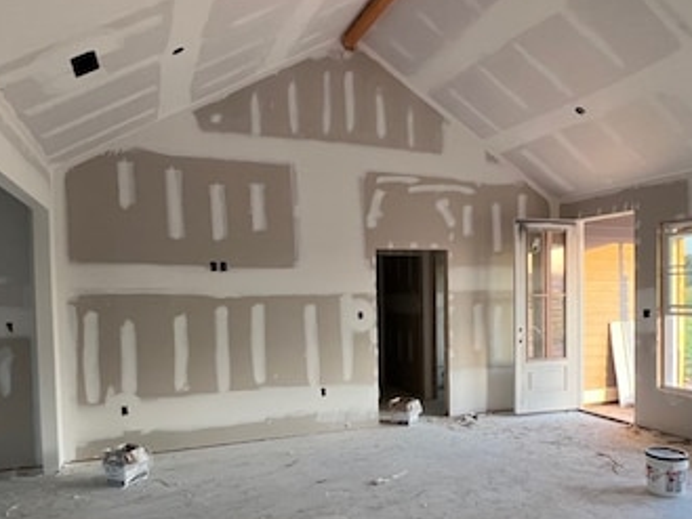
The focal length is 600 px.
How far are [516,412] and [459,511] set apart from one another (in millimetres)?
3179

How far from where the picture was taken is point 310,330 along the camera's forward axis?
20.3ft

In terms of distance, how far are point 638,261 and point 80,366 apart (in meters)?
5.56

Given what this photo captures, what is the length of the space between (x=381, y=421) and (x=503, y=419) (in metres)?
1.40

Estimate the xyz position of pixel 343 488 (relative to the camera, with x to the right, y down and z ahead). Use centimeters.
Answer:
(-1, 175, 445)

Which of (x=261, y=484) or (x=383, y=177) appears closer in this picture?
(x=261, y=484)

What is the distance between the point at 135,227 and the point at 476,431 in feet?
12.8

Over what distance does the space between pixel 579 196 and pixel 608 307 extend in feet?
5.36

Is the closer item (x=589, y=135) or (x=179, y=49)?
(x=179, y=49)

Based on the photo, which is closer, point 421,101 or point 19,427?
point 19,427

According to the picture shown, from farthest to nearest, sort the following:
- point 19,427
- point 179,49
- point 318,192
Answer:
1. point 318,192
2. point 19,427
3. point 179,49

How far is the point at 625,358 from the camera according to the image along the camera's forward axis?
762cm

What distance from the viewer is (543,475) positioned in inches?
181

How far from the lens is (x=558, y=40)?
4.94 m

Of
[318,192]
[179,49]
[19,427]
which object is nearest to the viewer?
[179,49]

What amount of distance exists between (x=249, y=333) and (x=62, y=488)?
6.84ft

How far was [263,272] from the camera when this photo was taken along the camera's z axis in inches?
238

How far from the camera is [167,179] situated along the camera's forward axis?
5.79 metres

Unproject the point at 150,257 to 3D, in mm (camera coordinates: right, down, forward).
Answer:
(-1796, 1, 5694)

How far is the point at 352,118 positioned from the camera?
6.50 metres

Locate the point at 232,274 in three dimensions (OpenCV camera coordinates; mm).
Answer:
(-1092, 162, 5931)

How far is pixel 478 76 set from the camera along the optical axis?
594cm

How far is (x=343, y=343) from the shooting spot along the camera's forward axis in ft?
20.8
